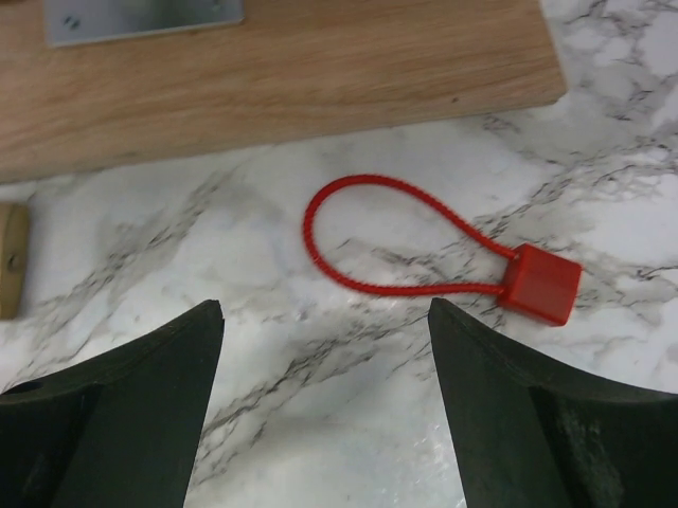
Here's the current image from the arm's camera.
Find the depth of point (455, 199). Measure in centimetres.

It's 22.6 cm away.

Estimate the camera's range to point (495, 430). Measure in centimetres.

8.7 cm.

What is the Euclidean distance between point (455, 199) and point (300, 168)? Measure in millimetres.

I'd say 85 mm.

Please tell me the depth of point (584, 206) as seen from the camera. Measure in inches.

It's 9.1 in away.

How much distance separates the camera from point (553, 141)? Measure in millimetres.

Looks like 237 mm.

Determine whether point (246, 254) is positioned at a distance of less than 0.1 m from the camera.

No

